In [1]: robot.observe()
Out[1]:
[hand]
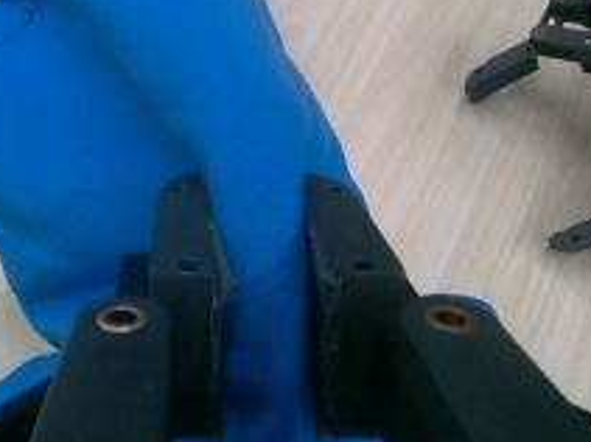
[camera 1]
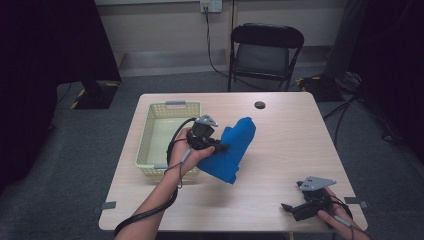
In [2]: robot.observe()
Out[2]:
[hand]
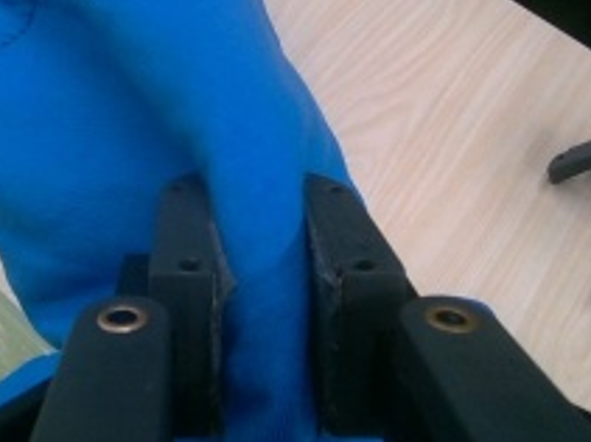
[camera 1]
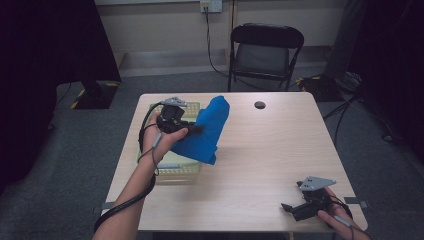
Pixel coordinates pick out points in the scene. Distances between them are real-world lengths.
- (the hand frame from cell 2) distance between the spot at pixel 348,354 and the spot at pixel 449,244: 32 cm
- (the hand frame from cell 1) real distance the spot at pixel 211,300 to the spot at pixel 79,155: 7 cm
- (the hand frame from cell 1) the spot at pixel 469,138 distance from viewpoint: 36 cm
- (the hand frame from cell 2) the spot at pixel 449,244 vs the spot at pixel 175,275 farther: The spot at pixel 449,244
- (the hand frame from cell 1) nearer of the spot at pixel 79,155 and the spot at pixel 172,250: The spot at pixel 172,250
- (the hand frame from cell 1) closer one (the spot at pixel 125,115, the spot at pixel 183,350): The spot at pixel 183,350
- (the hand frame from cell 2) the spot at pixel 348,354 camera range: 8 cm
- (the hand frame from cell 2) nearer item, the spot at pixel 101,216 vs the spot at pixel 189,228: The spot at pixel 189,228
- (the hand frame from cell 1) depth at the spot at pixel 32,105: 13 cm
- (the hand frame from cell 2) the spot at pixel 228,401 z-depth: 9 cm
